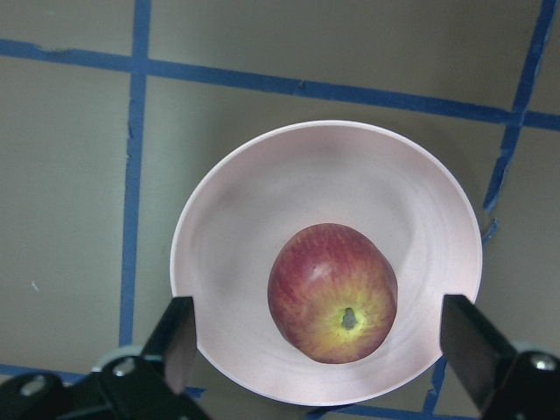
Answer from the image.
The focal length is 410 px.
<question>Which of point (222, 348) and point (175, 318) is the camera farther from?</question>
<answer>point (222, 348)</answer>
